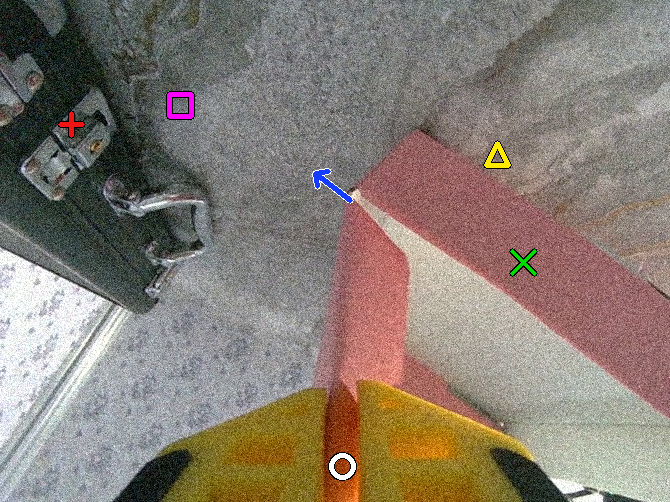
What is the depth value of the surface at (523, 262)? Approximately 12.0 centimeters.
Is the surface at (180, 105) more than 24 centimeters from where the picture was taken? Nope.
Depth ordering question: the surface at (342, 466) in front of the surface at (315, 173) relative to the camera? Yep.
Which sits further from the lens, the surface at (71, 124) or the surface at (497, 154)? The surface at (71, 124).
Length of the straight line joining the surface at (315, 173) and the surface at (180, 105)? Approximately 5.9 centimeters.
